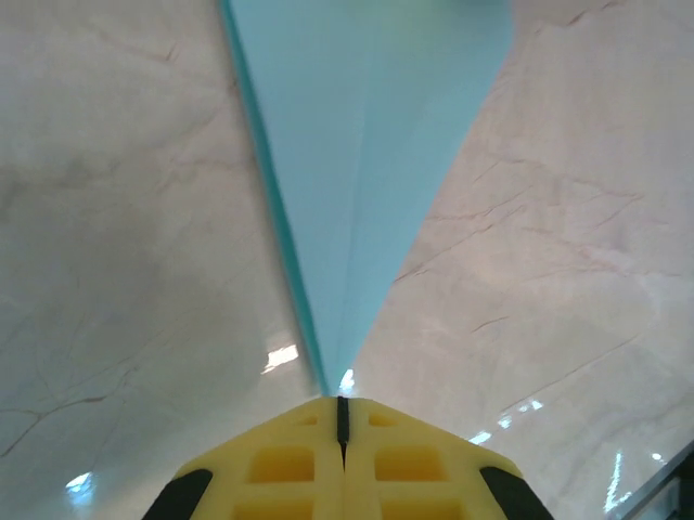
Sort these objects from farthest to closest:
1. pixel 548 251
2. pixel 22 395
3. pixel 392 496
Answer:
pixel 548 251, pixel 22 395, pixel 392 496

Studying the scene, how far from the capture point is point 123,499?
3.88 inches

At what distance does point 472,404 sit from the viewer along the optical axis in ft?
0.51

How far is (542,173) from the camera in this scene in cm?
15.9

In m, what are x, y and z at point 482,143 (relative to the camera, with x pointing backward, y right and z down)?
(-0.142, 0.047, -0.040)

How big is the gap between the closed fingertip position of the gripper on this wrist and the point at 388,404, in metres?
0.05

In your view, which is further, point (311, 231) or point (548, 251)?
point (548, 251)

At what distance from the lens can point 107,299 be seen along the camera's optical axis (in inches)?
3.62

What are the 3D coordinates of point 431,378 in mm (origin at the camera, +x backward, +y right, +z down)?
(-143, 30, 40)

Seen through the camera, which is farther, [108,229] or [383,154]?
[383,154]

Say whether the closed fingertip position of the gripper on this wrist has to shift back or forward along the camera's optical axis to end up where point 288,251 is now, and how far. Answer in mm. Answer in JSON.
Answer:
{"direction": "forward", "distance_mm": 19}

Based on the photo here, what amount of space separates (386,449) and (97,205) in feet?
0.25

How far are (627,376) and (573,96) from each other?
0.464 feet

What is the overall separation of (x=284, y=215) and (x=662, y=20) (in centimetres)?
19.9

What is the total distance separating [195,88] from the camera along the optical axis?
9.6 cm

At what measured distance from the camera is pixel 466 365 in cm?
15.1

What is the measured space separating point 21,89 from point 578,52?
0.586ft

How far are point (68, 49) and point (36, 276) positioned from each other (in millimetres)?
46

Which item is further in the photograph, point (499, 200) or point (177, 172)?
point (499, 200)

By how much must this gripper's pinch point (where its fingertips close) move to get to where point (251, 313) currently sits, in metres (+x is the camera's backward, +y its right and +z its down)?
(-0.016, -0.024, -0.022)

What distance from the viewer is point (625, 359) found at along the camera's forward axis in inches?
8.19

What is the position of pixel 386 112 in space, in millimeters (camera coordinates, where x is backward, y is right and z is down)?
(-122, 13, -43)

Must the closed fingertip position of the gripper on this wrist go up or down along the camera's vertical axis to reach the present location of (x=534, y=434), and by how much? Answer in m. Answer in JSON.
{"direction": "down", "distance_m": 0.038}

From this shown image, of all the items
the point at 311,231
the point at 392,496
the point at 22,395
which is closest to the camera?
the point at 392,496

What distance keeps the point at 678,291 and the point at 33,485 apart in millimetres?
286

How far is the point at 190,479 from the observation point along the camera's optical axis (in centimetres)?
6.0

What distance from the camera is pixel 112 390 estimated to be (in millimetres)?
95
